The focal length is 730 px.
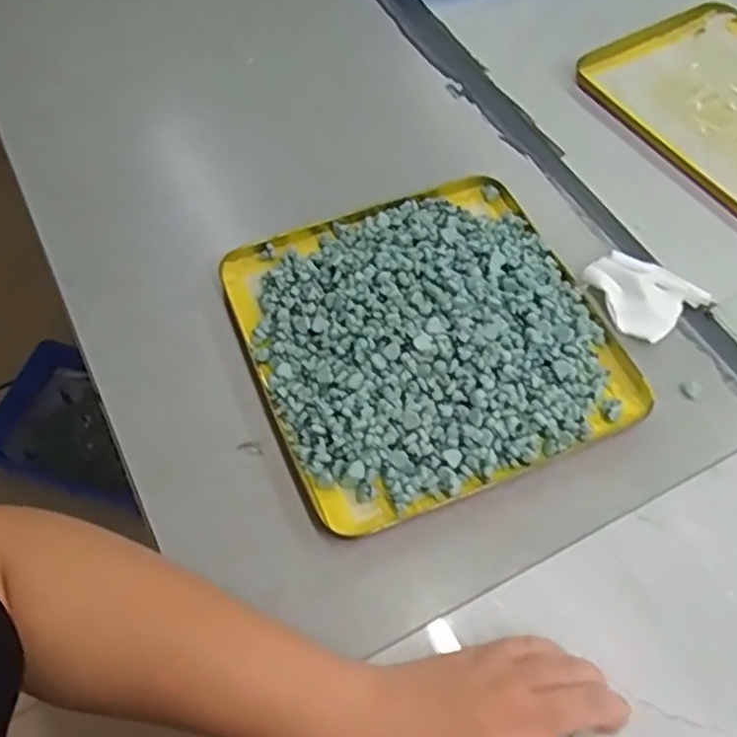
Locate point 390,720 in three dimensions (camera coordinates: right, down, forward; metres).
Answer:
(0.010, 0.169, 0.357)

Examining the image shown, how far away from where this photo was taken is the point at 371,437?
1.530 feet

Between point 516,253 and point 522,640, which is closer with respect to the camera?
point 522,640

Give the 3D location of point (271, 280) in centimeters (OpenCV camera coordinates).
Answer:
(-7.1, -6.5, 54.0)

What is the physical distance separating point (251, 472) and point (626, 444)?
24.6 cm

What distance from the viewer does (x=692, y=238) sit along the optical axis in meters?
0.585

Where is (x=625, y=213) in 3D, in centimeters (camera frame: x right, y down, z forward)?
(21.0, -12.7, 60.4)

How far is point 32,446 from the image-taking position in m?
1.320

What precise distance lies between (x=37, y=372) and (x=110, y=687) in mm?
1253

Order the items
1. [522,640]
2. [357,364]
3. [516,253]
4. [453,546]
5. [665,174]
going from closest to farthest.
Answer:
[522,640] → [453,546] → [357,364] → [516,253] → [665,174]

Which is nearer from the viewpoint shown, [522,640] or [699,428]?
[522,640]

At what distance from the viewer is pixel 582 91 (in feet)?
2.221

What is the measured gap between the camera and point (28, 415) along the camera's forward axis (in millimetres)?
1359

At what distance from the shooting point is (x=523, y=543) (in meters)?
0.452

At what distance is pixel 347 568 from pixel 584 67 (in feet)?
1.694

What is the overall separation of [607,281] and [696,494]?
16.8cm

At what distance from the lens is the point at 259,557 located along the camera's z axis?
1.487 feet

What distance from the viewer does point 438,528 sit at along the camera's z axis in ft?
1.478

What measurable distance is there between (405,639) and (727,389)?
0.284m

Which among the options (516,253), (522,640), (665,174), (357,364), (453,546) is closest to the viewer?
(522,640)

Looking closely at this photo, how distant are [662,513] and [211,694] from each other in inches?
11.52

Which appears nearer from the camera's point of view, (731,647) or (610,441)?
(731,647)

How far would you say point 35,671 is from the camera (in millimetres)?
345
